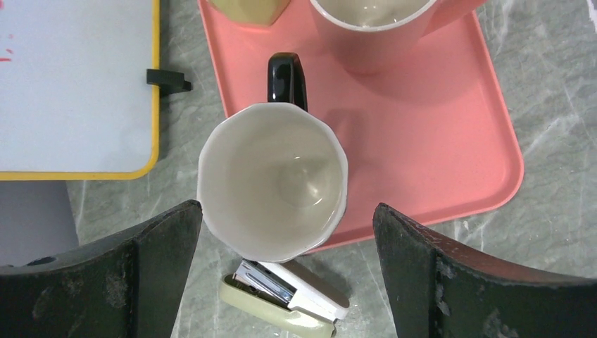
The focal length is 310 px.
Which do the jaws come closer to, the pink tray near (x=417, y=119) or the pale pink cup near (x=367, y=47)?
pale pink cup
